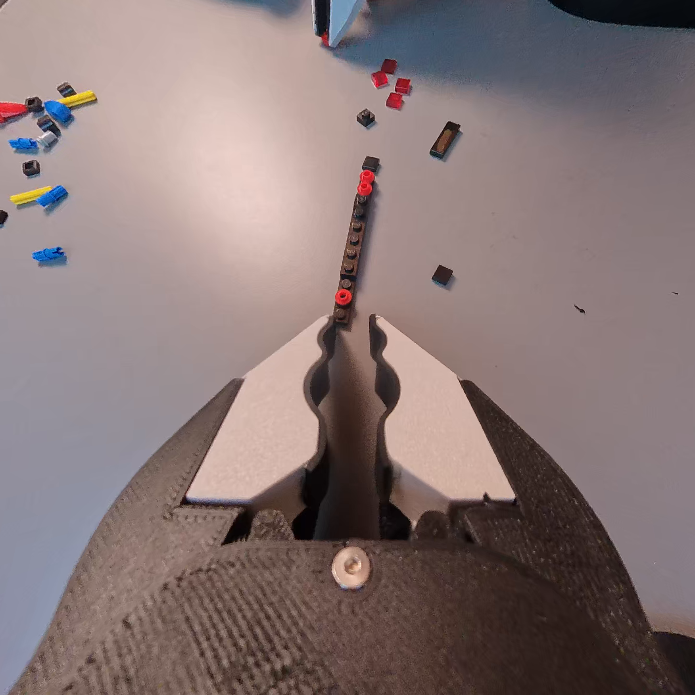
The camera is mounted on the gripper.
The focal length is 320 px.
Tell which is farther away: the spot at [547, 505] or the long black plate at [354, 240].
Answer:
the long black plate at [354, 240]
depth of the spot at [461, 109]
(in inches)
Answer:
approximately 7.5 in
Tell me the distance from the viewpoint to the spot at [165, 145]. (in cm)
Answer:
approximately 19.9 cm
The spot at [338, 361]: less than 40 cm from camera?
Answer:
yes
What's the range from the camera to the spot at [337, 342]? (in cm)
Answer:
approximately 15.5 cm
